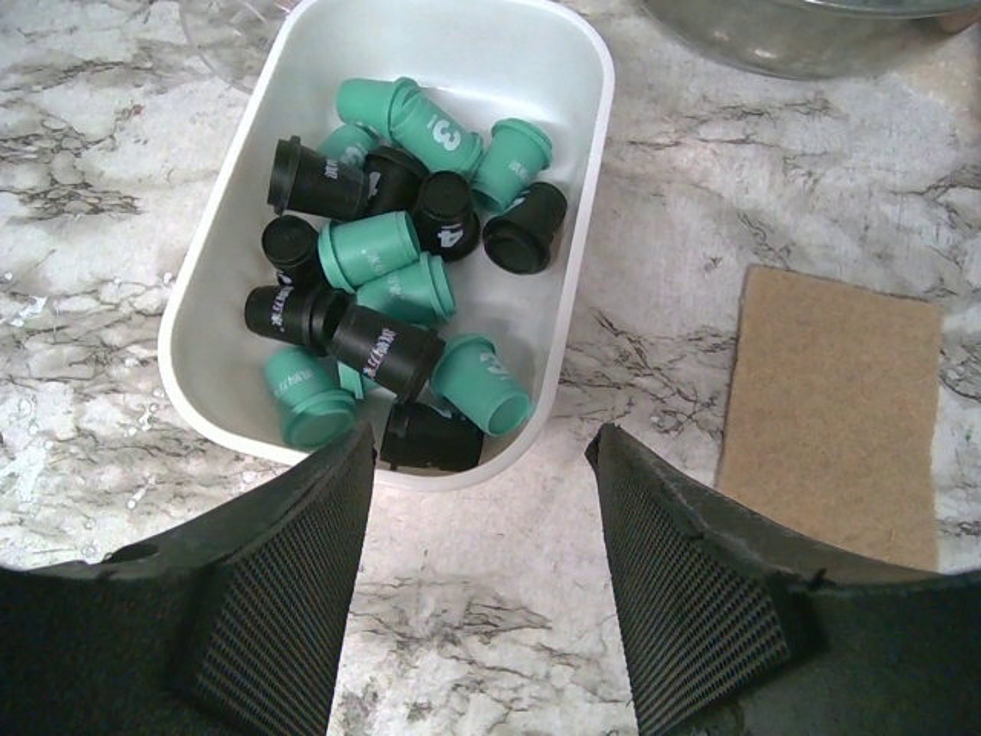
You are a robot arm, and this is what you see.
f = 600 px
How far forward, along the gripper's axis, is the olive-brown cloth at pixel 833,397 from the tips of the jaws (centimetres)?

10.0

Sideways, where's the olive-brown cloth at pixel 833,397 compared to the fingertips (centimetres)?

17.5 to the right

